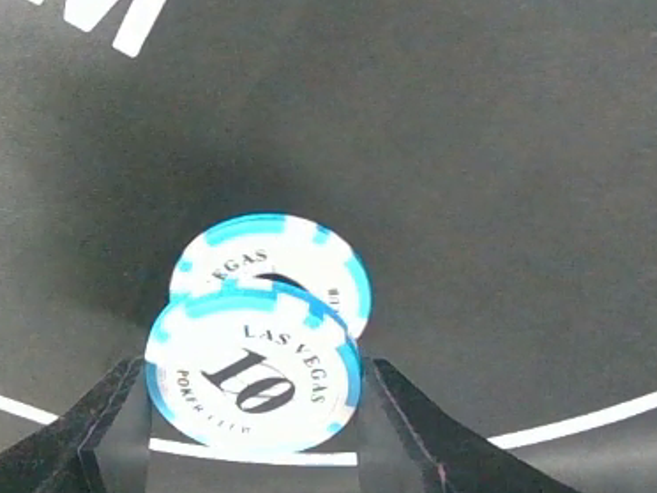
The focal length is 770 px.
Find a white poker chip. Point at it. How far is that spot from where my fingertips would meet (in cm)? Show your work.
Where the fingertips would meet: pixel (254, 367), depth: about 14.9 cm
White poker chip: pixel (276, 248), depth: about 13.8 cm
Ahead = object depth - fingertip depth = 13.8 - 14.9 = -1.1 cm
Right of the fingertips: about 0.4 cm
Down from the fingertips: about -2.3 cm
Total distance = sqrt(ahead^2 + right^2 + down^2) = sqrt((-1.1)^2 + 0.4^2 + (-2.3)^2) = 2.6 cm
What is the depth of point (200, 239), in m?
0.144
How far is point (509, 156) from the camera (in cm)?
13.6
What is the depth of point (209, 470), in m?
0.193
